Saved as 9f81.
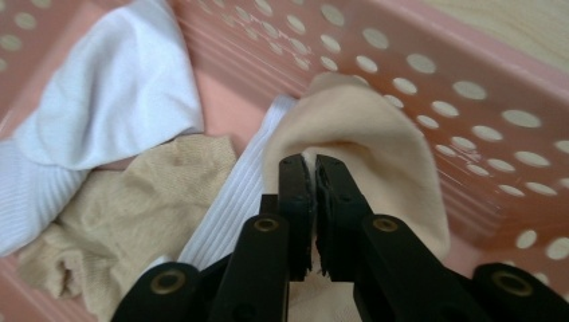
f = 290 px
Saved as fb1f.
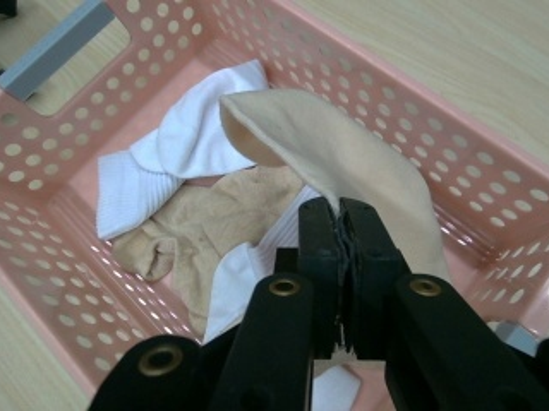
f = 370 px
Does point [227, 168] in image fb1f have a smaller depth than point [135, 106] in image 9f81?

No.

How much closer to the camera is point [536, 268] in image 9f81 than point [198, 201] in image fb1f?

0.158 metres.

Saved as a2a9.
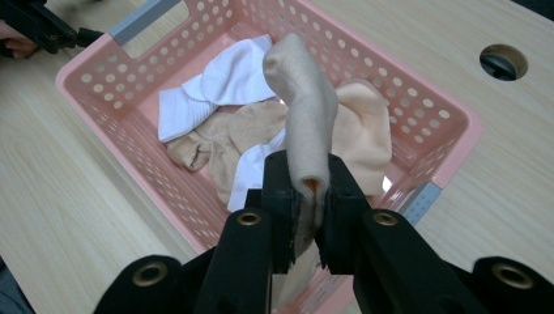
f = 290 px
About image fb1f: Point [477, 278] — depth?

0.219 metres.

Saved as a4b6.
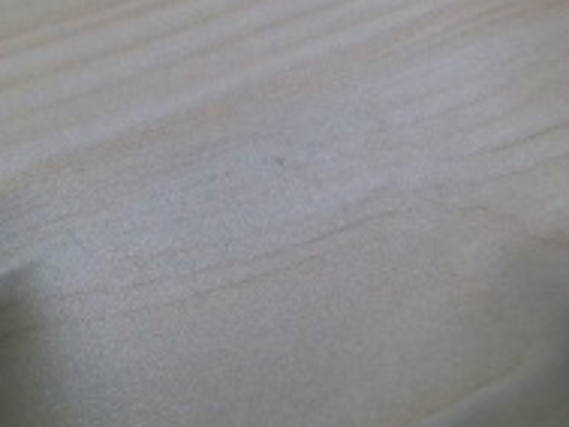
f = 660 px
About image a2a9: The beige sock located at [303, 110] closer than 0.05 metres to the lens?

No.

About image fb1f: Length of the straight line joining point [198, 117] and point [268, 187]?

0.072 metres.

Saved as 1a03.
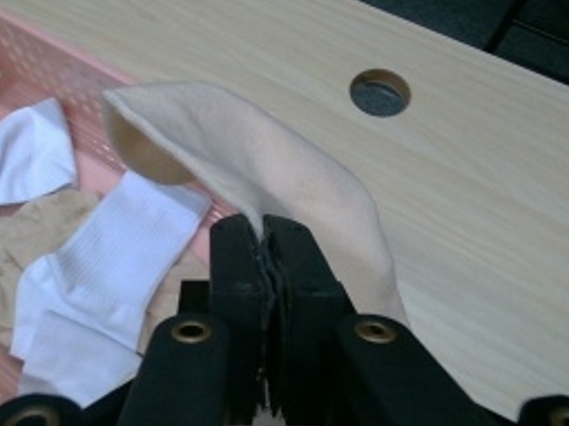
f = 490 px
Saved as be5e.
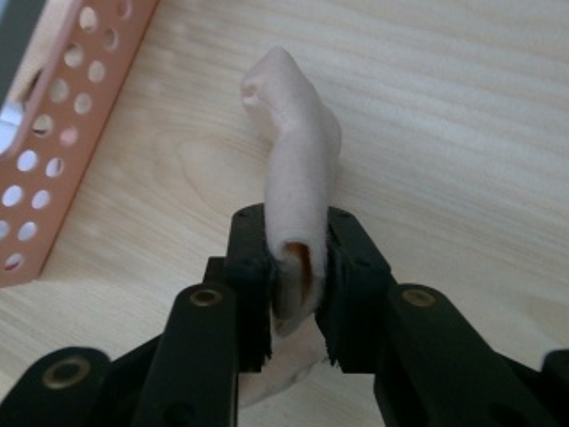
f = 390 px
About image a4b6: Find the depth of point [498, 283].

0.108 metres.

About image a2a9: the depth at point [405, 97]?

0.241 metres.

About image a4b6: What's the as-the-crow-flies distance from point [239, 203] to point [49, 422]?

0.045 metres.

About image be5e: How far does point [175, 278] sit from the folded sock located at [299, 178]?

0.104 metres.

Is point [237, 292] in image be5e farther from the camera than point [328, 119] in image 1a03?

No.

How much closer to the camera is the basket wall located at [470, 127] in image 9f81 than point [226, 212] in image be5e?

0.075 metres.

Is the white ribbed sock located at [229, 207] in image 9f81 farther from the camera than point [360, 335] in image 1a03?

Yes.

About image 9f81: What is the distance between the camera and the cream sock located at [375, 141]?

0.091 metres.

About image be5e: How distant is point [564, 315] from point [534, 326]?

0.011 metres.

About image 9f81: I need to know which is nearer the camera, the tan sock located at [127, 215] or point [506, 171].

Point [506, 171].

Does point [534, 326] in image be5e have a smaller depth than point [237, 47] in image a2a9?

Yes.

